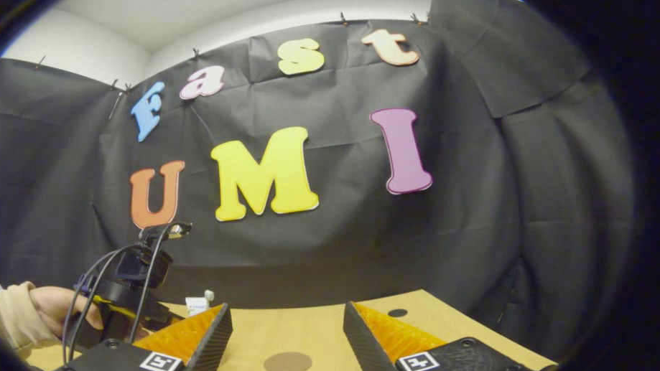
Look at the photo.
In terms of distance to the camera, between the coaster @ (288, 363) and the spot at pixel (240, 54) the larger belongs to the spot at pixel (240, 54).
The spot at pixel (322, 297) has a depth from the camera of 652 millimeters.
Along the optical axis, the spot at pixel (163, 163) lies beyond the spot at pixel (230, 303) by 153 millimeters.
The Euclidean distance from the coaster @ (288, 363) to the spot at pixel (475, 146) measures 893 millimeters.
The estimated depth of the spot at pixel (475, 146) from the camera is 684 millimeters.
